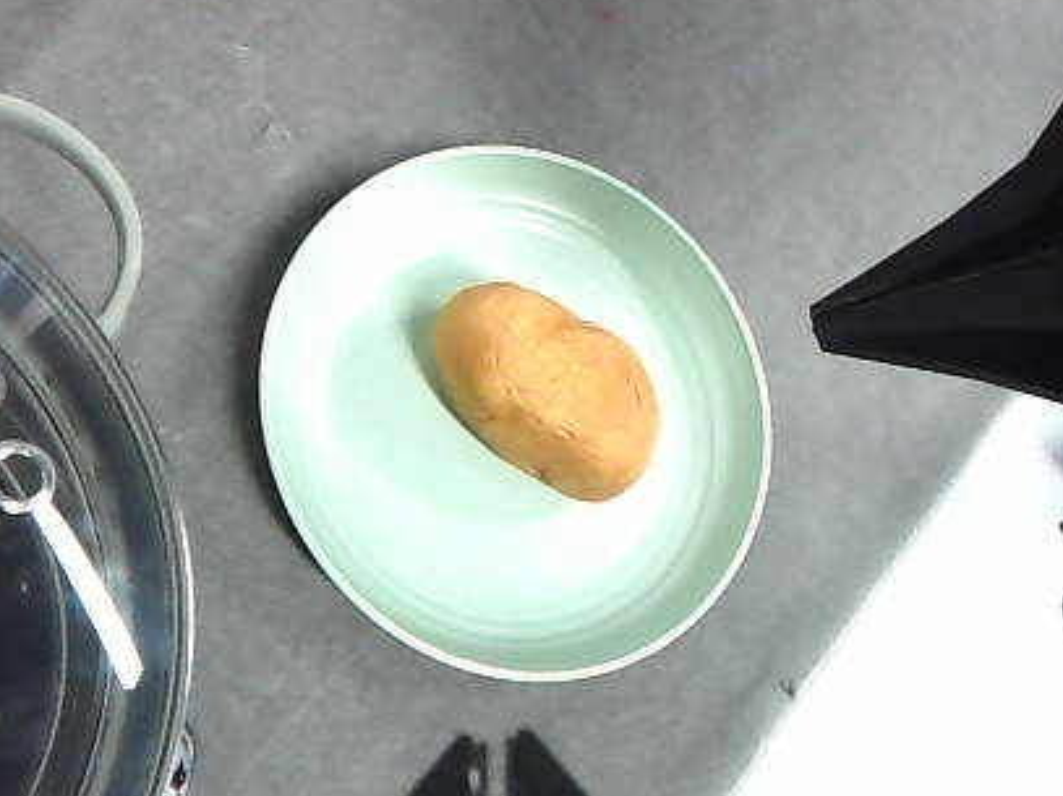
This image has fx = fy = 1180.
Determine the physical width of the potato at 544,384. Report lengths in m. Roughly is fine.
0.06
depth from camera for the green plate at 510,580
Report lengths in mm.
447
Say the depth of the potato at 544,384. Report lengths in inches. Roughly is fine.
17
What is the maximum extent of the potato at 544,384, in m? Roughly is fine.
0.09
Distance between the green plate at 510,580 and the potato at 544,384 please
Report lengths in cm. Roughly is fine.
8
